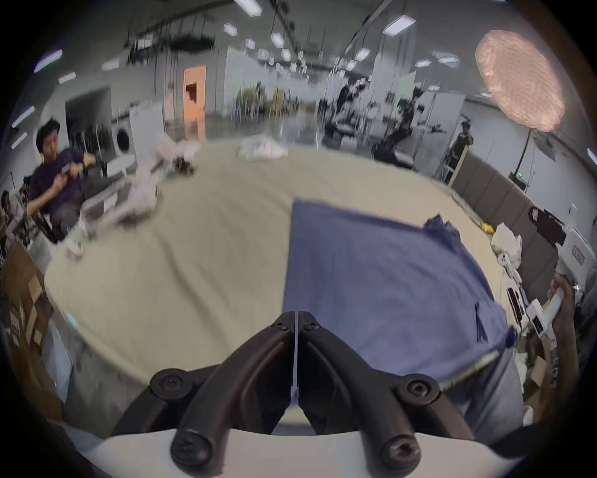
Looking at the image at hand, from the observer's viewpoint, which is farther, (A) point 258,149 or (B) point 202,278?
(A) point 258,149

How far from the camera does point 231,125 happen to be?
12.346 ft

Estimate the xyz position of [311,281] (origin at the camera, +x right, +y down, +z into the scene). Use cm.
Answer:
(2.2, 7.2, 29.7)

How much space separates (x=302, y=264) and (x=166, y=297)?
24.9cm

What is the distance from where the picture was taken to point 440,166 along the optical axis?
210.4 cm

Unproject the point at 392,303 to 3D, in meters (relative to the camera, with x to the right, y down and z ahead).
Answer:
(0.172, 0.118, 0.282)

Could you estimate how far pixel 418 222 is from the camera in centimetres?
51.1

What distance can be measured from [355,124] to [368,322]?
4374 mm

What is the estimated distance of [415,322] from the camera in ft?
0.846

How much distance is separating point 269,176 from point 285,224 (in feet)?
0.848

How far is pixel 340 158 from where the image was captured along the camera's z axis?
848mm

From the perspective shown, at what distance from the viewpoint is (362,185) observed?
63.4 centimetres

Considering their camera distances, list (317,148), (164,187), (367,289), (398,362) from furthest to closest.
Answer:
1. (317,148)
2. (164,187)
3. (367,289)
4. (398,362)

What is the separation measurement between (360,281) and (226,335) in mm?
243

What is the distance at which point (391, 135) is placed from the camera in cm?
220.0

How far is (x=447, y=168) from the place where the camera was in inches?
96.26

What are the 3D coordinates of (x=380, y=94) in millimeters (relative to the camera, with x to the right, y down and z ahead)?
(2444, -4357, 3707)

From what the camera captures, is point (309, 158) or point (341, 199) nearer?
point (341, 199)

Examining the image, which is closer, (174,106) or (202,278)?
(202,278)

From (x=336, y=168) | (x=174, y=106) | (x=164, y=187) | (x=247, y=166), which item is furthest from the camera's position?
(x=174, y=106)

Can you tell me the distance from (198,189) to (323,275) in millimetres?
440

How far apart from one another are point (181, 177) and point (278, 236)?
462 mm

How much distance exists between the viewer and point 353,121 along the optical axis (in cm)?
334.5
